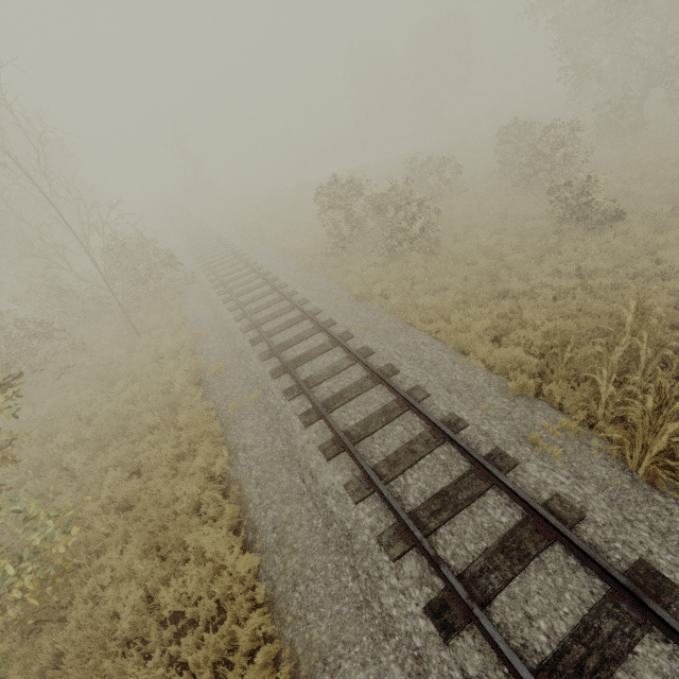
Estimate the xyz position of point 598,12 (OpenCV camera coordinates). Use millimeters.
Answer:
(15532, -19598, 20328)

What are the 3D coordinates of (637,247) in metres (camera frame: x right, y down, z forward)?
(8.95, -2.76, 10.21)

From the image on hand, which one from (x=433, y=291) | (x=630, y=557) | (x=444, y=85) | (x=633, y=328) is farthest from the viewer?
(x=444, y=85)

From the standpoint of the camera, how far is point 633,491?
192 inches

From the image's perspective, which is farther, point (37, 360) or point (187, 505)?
point (37, 360)

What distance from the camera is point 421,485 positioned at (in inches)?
219

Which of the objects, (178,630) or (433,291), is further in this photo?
(433,291)

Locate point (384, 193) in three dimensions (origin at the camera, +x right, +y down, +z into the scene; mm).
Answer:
(1898, -6140, 14289)

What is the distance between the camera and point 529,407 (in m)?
6.45

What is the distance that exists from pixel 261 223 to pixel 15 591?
2381 cm

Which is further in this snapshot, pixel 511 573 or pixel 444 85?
pixel 444 85

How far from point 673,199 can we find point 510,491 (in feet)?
44.5

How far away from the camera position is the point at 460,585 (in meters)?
4.16

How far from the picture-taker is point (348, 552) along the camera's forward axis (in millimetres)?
5090

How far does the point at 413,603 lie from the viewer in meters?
4.33

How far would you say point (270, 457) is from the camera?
697cm

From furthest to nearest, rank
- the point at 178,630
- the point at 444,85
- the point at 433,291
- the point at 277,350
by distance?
the point at 444,85, the point at 433,291, the point at 277,350, the point at 178,630

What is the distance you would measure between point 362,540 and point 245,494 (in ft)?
8.48

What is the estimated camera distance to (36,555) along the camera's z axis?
442 centimetres

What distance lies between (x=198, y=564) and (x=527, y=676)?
5031 mm

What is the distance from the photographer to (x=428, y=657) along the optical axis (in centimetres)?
390
